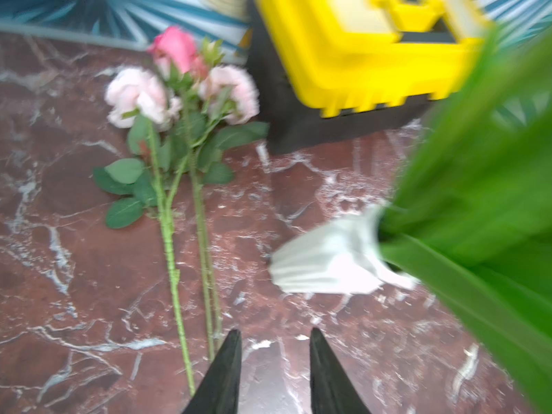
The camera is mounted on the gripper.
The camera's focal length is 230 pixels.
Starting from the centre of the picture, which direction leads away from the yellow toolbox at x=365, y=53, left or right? left
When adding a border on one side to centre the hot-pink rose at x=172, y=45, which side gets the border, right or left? left
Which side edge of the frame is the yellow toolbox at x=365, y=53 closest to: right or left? right
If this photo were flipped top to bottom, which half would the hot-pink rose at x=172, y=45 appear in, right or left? left
